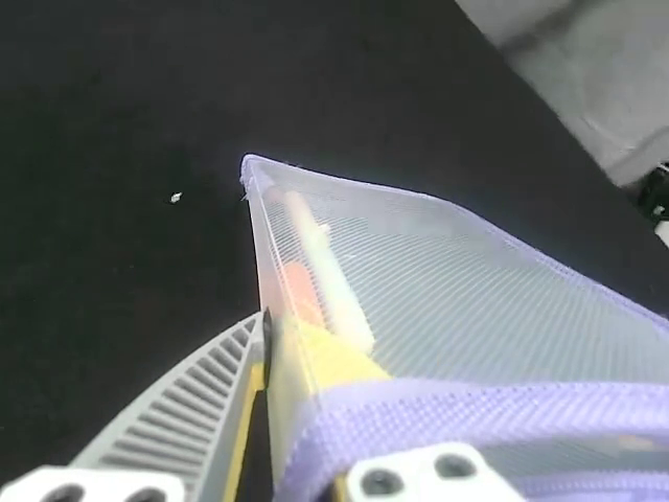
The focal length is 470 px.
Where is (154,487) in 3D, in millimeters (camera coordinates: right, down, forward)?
(-24, 35, 68)

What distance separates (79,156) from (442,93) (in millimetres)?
231

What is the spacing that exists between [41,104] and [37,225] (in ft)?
0.216

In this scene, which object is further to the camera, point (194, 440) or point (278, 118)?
point (278, 118)

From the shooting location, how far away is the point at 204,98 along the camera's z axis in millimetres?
280

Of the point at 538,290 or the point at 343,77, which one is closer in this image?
the point at 538,290

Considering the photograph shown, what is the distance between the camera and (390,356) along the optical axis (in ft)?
0.581

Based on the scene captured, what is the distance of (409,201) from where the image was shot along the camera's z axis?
0.279 meters

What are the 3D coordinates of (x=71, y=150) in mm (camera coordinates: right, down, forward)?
(-134, -50, 254)

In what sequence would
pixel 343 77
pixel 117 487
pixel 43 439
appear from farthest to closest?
1. pixel 343 77
2. pixel 43 439
3. pixel 117 487

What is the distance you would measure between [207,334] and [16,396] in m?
0.093

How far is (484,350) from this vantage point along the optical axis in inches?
7.47

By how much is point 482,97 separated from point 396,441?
1.008 ft

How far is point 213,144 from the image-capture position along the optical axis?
27.7 centimetres

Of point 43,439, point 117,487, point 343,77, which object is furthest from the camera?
point 343,77

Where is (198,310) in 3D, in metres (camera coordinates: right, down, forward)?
(-0.068, 0.036, 0.260)

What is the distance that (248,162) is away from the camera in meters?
0.270

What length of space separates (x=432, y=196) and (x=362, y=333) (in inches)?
6.15

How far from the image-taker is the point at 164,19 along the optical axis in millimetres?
281

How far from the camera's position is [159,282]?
256 mm

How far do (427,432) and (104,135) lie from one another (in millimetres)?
242

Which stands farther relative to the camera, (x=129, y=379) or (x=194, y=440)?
(x=129, y=379)

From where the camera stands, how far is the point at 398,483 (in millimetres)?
70
